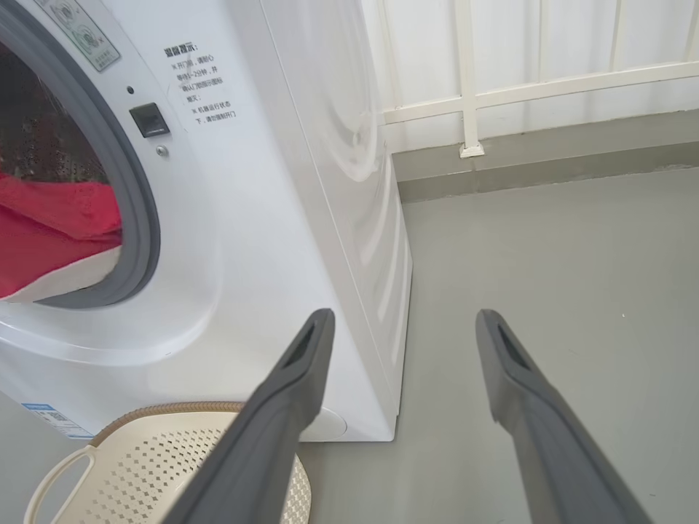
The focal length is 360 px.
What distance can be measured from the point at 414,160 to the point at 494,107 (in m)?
0.30

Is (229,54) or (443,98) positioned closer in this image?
(229,54)

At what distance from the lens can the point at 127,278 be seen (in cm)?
40.7

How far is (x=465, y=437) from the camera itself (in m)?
0.48

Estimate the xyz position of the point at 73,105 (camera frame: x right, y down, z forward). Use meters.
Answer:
(-0.209, -0.119, 0.300)

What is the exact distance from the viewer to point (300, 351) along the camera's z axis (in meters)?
0.09

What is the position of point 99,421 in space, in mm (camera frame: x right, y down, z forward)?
(-404, 258, 597)

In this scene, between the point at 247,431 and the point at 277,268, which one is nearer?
the point at 247,431

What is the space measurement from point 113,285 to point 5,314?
0.19m

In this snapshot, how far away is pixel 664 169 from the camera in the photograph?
90.7cm

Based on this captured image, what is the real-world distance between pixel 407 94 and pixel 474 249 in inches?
22.77

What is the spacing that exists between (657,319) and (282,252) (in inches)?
24.95

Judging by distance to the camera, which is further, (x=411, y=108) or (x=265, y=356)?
(x=411, y=108)

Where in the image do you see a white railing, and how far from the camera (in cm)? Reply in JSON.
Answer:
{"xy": [464, 72], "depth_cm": 103.3}

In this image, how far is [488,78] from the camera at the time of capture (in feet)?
3.48

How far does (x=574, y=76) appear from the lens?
100.3 cm

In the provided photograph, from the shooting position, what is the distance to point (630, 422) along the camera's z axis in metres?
0.43

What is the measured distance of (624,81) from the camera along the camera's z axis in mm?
966
